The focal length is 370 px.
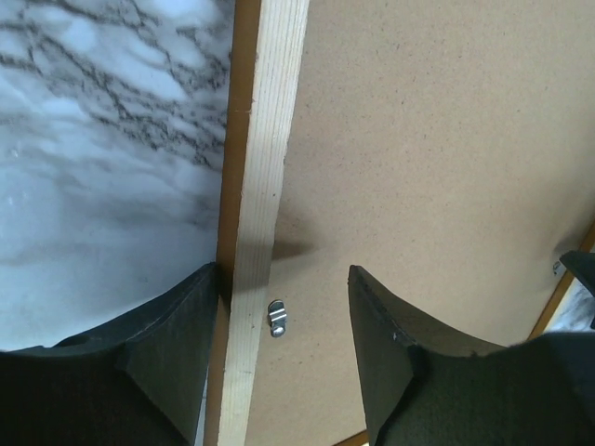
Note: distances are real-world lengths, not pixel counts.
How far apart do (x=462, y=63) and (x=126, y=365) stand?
0.160 m

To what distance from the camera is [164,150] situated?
0.121 m

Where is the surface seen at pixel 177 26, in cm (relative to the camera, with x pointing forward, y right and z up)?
(10.6, -3.6, 5.9)

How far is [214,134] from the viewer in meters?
0.126

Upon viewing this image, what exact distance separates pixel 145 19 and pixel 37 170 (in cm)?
5.4

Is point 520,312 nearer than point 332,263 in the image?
No

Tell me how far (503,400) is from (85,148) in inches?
4.71

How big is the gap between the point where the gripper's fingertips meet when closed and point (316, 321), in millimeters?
45

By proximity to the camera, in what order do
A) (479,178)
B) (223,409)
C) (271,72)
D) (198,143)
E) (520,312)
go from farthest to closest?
(520,312)
(479,178)
(223,409)
(198,143)
(271,72)

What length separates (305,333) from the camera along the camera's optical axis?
0.181 metres

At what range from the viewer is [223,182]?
0.132 m

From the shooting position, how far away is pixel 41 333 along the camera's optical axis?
128mm

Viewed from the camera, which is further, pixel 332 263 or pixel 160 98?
pixel 332 263

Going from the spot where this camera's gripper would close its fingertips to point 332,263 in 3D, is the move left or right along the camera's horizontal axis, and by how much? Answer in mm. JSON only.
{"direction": "right", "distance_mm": 21}

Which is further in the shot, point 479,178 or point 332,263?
point 479,178

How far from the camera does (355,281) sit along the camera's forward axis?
13.1 centimetres

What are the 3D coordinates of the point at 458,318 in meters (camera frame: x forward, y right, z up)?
(0.257, 0.112, -0.064)

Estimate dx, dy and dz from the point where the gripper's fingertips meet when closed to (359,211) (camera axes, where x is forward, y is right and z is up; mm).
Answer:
(11, 33, 26)

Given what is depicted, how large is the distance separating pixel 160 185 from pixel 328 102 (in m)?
0.065

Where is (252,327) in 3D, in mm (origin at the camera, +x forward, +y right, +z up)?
(143, -19, -39)

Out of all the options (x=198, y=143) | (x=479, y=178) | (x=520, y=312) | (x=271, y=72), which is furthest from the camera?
(x=520, y=312)

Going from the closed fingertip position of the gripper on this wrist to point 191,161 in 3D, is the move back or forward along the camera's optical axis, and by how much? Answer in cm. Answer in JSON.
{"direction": "back", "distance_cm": 2.3}

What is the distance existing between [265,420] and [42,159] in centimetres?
16.7

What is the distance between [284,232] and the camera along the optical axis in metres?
0.146

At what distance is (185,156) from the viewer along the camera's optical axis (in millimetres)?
125

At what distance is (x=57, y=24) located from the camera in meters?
0.093

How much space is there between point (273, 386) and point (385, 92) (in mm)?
151
